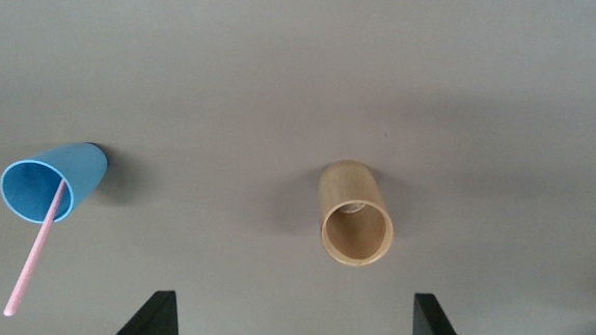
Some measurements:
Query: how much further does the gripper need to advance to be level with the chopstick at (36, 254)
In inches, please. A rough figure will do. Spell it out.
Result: Ten inches.
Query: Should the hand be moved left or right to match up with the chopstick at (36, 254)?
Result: Left.
